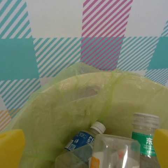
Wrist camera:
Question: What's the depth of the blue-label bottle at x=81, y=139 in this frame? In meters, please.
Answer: 0.263 m

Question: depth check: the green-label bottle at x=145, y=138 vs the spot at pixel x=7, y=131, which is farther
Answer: the green-label bottle at x=145, y=138

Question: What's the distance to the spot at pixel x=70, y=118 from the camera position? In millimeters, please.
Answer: 275 mm

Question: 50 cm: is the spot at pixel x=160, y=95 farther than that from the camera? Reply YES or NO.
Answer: NO

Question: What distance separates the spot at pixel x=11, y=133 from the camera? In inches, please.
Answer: 3.3 in

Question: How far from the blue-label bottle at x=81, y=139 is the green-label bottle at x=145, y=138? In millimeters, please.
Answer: 121 mm

